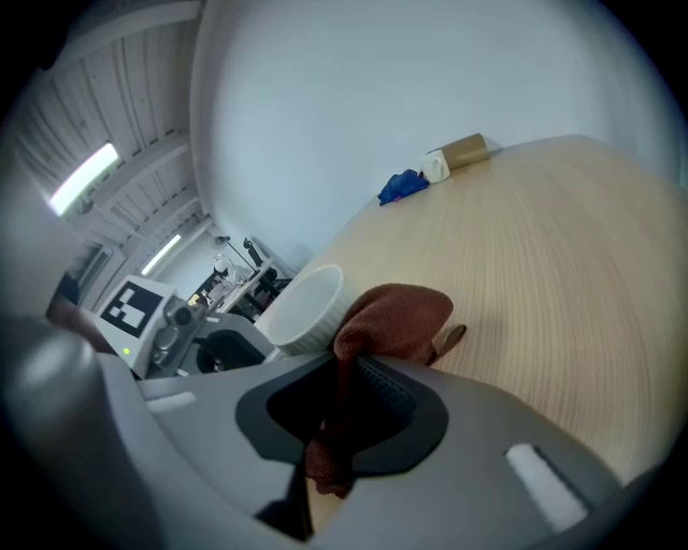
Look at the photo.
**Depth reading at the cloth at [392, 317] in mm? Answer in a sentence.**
The cloth at [392, 317] sits about 111 millimetres away.

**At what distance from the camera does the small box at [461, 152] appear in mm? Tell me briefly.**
About 401 millimetres.

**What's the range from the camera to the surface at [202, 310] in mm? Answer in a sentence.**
It's roughly 138 millimetres from the lens.

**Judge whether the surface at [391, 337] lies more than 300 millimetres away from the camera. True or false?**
False

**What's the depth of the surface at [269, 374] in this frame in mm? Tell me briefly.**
About 69 millimetres.

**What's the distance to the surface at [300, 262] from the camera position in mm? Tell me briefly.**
Approximately 2236 millimetres.

